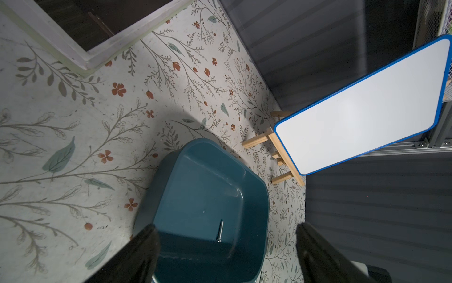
How far away is the wooden easel at (280, 154) from the hand's fingertips?
0.306m

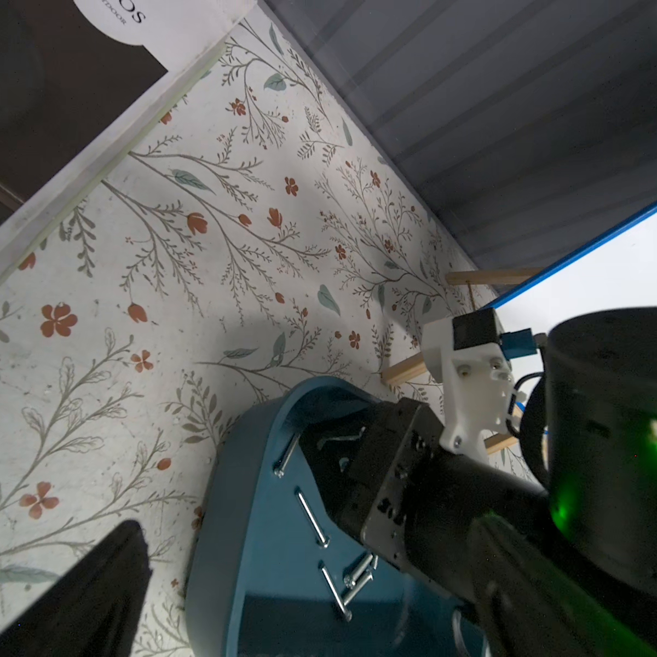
How far away is the thin screw at (322, 539) from the hand's fingertips?
0.187m

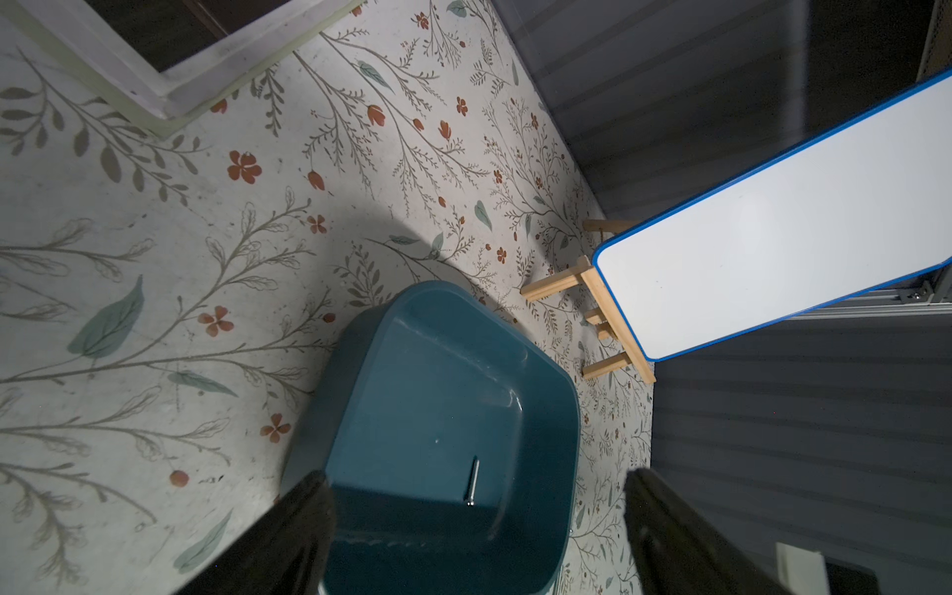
How far away is the wooden easel at (616, 327) from the hand's fingertips?
0.314m

